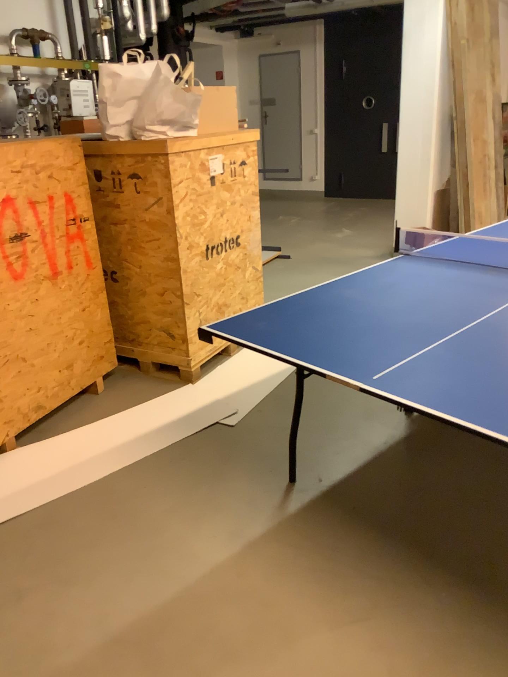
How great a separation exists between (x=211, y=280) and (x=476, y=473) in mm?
1845

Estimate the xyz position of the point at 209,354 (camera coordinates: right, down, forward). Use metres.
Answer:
(-0.28, 0.15, 3.51)

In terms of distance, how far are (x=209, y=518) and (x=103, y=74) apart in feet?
7.46

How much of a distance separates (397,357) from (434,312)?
457mm

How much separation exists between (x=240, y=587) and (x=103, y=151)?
2324 mm

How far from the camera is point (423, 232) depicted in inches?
116

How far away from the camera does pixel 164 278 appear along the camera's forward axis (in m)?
3.18

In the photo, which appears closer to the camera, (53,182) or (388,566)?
(388,566)

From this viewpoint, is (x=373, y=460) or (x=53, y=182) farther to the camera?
(x=53, y=182)

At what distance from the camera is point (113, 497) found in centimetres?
237

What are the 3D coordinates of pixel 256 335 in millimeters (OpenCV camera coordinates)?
(14, 17, 2008)

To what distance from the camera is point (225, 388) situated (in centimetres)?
321

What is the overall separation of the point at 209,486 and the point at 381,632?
95 centimetres

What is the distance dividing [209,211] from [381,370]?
192 cm

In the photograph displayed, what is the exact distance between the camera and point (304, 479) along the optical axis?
2.41 meters

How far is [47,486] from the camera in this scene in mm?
2436

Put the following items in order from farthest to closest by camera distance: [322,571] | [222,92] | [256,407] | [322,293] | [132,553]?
[222,92], [256,407], [322,293], [132,553], [322,571]

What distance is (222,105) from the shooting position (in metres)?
3.33

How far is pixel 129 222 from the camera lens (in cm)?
316

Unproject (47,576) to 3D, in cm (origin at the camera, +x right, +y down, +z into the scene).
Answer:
(-72, 86, 195)

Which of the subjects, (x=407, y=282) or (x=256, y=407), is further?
(x=256, y=407)

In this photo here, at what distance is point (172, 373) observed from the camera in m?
3.48

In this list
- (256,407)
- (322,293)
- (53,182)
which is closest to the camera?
(322,293)
